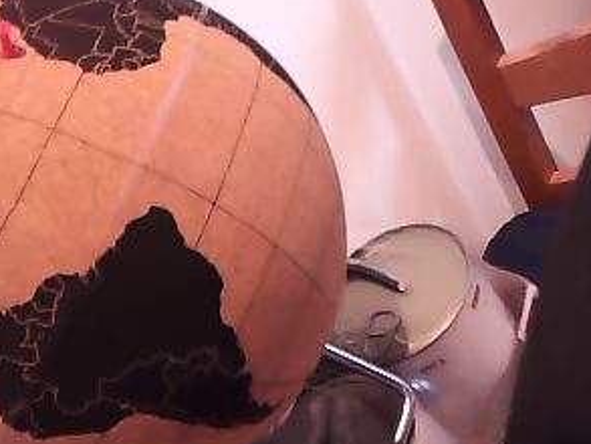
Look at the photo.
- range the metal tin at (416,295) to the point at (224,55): 21.4 cm
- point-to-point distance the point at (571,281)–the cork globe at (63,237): 20.9 cm
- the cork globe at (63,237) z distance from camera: 30.8 cm
